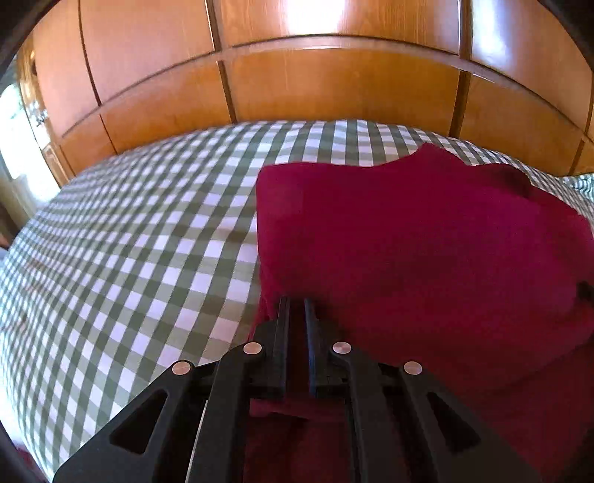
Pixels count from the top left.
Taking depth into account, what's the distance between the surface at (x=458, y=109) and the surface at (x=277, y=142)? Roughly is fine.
About 301 millimeters
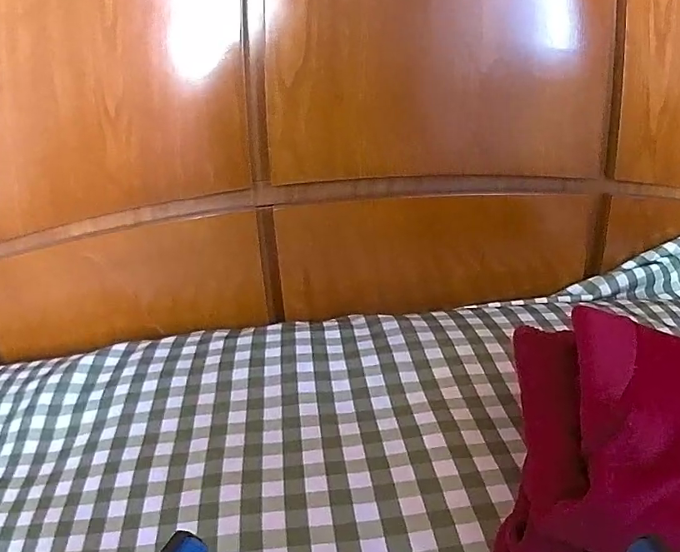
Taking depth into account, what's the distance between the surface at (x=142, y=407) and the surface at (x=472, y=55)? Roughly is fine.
About 463 millimeters
